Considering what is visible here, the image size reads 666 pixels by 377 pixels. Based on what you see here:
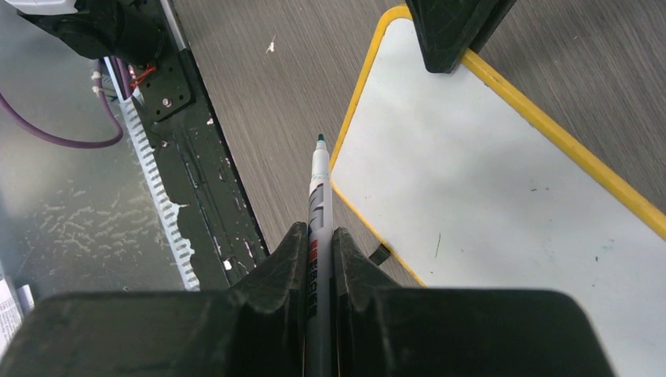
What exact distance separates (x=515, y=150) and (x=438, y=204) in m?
0.077

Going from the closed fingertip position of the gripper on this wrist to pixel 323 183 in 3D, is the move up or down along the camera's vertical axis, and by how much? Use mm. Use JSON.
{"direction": "up", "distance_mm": 22}

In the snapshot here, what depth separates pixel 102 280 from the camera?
19.01 inches

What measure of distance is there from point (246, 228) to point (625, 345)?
350 mm

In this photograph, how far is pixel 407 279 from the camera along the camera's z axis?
0.353m

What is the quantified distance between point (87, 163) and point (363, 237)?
41.5 cm

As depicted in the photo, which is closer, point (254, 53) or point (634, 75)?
point (634, 75)

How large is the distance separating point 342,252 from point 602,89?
1.047 feet

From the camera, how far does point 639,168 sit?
0.943ft

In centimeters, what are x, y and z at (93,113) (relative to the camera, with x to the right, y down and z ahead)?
(-33.7, -11.4, 48.2)

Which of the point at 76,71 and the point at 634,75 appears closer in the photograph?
the point at 634,75

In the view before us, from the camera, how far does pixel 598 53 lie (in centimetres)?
29.5

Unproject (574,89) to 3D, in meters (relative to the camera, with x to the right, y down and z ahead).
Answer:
(0.220, -0.092, 0.301)

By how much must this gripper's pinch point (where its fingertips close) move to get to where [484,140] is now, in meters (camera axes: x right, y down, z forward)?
(0.087, -0.046, 0.033)

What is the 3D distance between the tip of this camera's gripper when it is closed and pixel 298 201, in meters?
0.242

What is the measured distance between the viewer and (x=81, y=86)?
0.490 m

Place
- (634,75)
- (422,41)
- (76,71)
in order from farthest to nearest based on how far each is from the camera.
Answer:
(76,71)
(634,75)
(422,41)

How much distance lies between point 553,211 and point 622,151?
18.3 centimetres

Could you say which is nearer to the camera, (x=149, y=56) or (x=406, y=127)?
(x=406, y=127)

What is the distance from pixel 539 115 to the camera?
0.151 metres

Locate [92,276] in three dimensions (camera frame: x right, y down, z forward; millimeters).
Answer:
(-344, 122, 489)

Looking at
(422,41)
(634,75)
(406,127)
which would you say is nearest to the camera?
(422,41)

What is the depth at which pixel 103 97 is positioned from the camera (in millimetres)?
468

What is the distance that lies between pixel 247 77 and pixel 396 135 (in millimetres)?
246

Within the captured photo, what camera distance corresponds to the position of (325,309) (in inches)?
4.07

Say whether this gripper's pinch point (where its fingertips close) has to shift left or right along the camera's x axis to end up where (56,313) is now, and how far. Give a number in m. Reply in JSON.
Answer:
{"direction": "left", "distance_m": 0.024}

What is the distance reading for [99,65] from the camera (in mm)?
472
